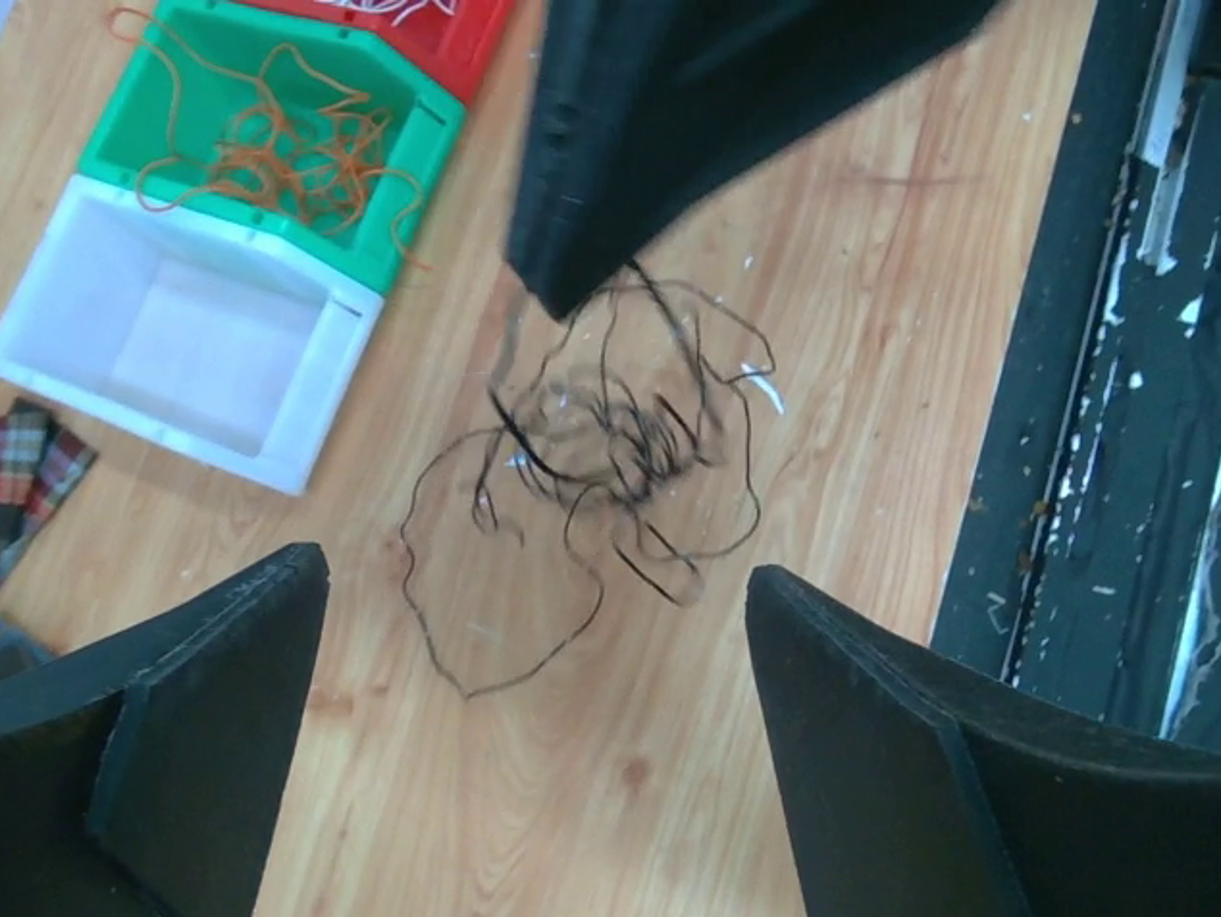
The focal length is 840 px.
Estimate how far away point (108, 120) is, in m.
0.46
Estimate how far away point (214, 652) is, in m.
0.10
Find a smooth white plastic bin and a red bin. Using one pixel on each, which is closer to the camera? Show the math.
Smooth white plastic bin: at (183, 328), depth ≈ 51.7 cm
Red bin: at (451, 43), depth ≈ 46.5 cm
Depths: 46.5 < 51.7
Closer: red bin
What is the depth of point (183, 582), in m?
0.48
